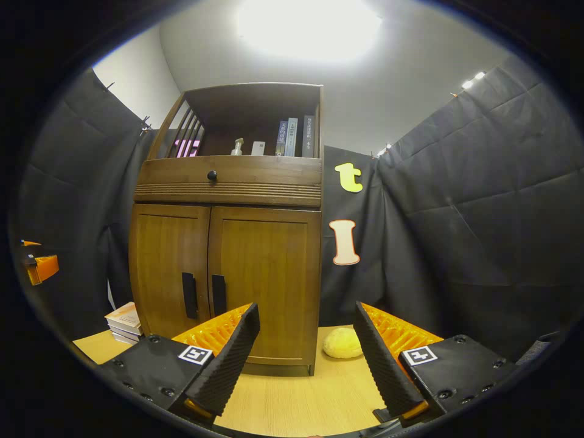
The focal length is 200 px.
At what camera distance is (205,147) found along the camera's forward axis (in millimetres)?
881

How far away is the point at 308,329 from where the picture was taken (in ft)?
1.469

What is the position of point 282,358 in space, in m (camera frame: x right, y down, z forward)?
(-0.039, 0.466, 0.439)

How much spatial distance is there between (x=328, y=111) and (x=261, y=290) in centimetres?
167.9

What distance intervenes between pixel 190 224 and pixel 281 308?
1.132 ft

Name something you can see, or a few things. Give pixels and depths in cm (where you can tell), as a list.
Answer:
- worktop [295,395]
- shoe cabinet [228,267]: 46.3 cm
- yellow ball [342,344]: 56.6 cm
- knob [212,176]: 48.1 cm

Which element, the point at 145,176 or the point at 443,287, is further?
the point at 443,287

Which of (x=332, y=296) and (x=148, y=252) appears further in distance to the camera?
(x=332, y=296)

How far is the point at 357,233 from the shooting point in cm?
130.5

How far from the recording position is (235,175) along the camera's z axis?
50.8cm

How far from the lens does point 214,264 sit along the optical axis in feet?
1.516

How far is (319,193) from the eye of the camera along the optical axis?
0.505 meters

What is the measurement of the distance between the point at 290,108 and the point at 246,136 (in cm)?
26.6

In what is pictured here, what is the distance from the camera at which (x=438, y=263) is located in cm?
68.6

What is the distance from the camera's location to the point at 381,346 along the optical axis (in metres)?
0.076

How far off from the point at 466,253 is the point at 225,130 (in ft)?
4.201

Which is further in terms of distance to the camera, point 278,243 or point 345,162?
point 345,162

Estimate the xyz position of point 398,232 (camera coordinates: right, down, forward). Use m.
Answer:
(0.667, 0.092, 1.102)
